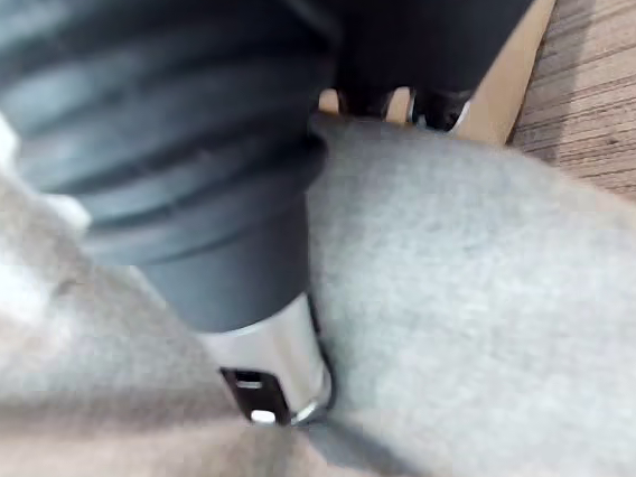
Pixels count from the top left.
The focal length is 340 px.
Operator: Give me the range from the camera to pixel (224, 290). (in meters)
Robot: 0.060
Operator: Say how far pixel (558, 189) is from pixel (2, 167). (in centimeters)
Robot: 14.7
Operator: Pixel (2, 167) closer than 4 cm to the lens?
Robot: Nope
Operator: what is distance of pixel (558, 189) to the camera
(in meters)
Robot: 0.085
